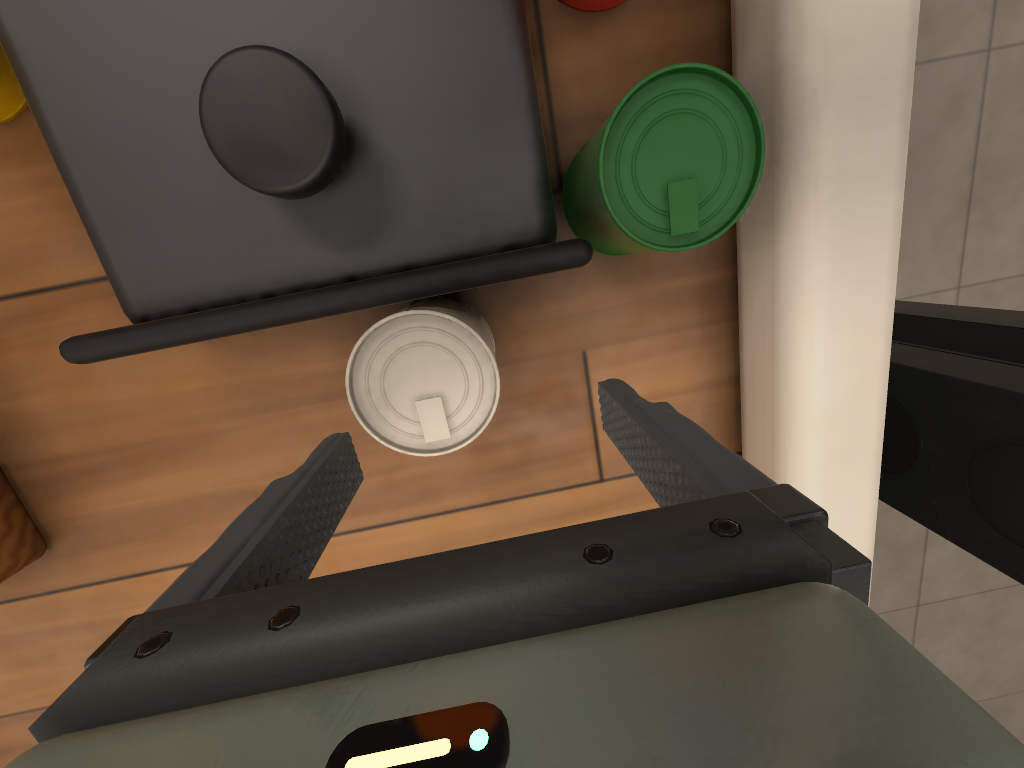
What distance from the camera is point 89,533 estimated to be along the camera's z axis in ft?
1.033

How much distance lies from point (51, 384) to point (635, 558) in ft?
1.319

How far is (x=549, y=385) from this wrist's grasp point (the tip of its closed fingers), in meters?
0.131

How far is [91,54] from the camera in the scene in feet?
0.646

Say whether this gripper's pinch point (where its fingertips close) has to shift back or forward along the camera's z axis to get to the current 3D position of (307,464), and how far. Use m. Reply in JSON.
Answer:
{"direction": "back", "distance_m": 0.034}

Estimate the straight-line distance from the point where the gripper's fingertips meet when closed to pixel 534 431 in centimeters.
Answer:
13.7

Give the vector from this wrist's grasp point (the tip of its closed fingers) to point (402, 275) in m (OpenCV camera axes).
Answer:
(-0.041, -0.076, 0.025)

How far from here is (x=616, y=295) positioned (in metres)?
0.291

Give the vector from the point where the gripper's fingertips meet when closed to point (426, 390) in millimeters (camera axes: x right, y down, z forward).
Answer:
(-30, -18, 28)

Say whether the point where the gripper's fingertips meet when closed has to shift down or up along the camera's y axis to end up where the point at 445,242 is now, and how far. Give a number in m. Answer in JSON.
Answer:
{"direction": "up", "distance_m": 0.101}

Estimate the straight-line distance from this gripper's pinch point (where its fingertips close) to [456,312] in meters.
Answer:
0.075

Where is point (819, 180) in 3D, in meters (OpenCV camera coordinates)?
(0.160, -0.106, 0.214)

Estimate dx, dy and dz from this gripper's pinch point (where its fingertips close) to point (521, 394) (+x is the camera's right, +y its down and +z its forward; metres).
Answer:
(0.022, -0.013, 0.123)

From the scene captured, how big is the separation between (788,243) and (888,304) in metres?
0.069

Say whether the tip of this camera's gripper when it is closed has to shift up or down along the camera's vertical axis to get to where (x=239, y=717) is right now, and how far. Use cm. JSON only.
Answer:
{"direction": "down", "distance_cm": 1.9}

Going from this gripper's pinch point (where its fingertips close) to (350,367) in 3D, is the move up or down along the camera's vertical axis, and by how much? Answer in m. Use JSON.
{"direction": "up", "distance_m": 0.029}

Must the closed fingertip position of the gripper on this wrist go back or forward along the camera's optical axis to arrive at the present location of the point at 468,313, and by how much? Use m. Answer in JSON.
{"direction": "forward", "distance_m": 0.065}

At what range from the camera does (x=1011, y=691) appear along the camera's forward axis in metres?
1.729

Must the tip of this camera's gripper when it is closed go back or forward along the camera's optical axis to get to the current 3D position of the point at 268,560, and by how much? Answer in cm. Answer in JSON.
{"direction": "back", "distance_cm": 7.4}

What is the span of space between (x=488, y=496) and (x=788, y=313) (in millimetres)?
241
